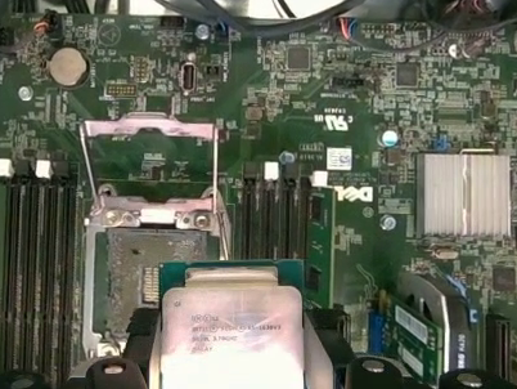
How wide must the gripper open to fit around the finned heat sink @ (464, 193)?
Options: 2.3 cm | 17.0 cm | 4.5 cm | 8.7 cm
4.5 cm
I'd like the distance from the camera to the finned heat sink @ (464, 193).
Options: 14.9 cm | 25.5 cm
25.5 cm
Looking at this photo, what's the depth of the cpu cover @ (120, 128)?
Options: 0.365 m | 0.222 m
0.222 m
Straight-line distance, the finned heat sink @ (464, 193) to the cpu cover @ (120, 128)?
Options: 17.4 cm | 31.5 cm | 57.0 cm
17.4 cm
